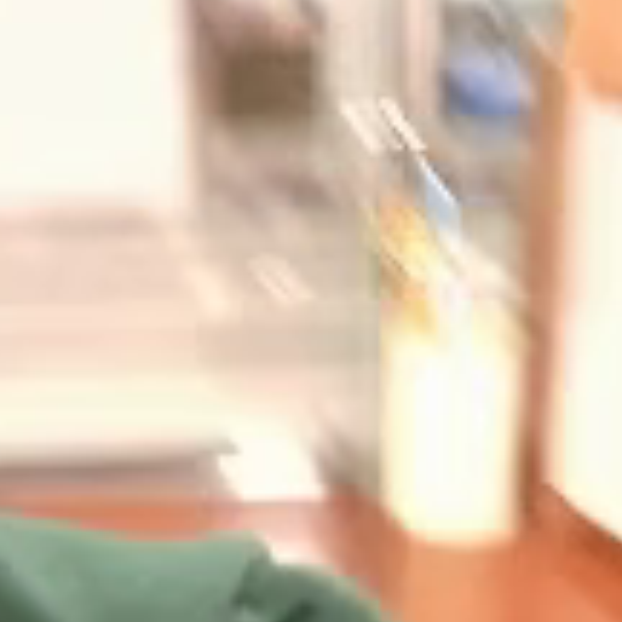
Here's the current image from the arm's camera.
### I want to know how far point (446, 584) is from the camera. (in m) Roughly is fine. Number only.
1.1

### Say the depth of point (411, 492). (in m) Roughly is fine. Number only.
1.2

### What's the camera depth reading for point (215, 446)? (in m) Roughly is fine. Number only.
1.3

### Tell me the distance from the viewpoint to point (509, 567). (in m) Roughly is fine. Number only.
1.2

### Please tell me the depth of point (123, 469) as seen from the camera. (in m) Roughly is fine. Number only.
1.3

